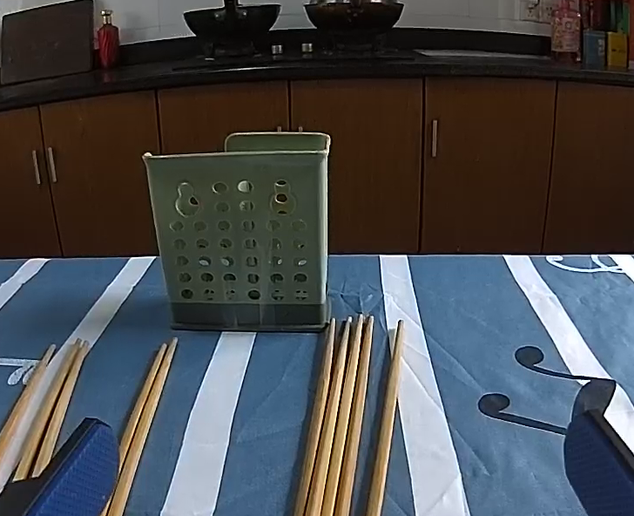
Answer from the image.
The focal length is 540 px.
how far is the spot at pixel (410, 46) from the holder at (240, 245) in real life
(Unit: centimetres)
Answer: 177.8 centimetres
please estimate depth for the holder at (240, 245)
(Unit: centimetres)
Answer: 39.7 centimetres
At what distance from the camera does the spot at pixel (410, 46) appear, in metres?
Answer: 1.931 metres
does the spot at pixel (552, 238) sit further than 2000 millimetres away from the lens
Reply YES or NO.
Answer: NO
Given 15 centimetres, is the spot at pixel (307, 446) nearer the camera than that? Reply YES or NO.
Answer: NO
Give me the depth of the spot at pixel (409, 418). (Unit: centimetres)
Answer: 32.3 centimetres
